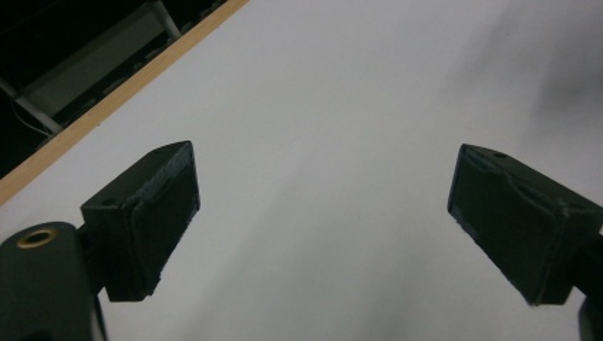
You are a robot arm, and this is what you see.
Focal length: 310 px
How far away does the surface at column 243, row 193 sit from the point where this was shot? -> 22.3 centimeters.
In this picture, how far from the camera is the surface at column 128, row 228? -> It's about 6.7 centimeters away.
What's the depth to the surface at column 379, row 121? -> 23.1 centimeters, roughly.
